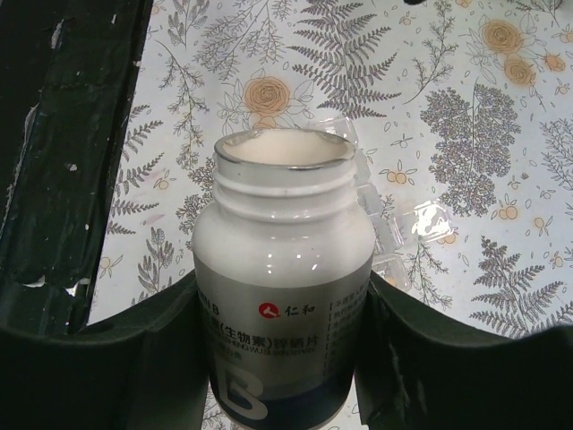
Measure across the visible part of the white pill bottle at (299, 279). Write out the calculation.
True size: about 4.5 cm
Edges: (197, 279), (368, 279)
Apparent size = 368 - 197 = 171 px
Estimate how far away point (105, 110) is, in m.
0.295
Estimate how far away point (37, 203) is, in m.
0.272
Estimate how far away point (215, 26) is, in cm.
32.1
